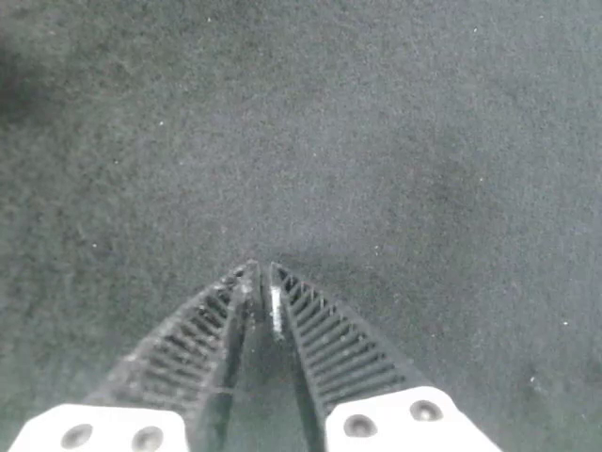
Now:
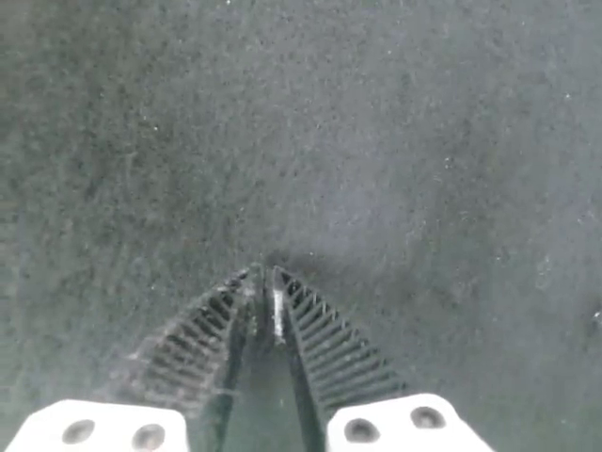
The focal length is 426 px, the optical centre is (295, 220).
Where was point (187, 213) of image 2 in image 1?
[126, 324]
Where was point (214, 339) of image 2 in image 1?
moved
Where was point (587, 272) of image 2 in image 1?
[518, 344]
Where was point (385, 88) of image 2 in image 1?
[314, 189]
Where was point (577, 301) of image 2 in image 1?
[511, 373]
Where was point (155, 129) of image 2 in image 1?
[94, 246]
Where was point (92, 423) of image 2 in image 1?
on the gripper
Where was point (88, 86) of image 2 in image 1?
[29, 211]
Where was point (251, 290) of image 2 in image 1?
moved
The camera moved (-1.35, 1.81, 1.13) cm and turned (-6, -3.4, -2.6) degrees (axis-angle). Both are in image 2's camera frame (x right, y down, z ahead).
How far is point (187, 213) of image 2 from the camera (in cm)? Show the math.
In image 1: (126, 324)
Lens distortion: small
Without the rotation = (126, 324) rotated by (6, 3.4, 2.6) degrees = (154, 269)
Shift in y = 269 - 213 = 56 px
Pixels from centre = 269 - 220 = 49 px
Depth = (focal length * move down - pixels from centre * move ahead) / shift = (426 * 1.81 - 49 * 1.13) / 56 = (771.06 - 55.37) / 56 = 715.69 / 56 = 12.8 cm
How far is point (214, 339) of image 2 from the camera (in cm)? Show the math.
In image 1: it moved, so can't triangulate
Depth ≈ 9.6 cm
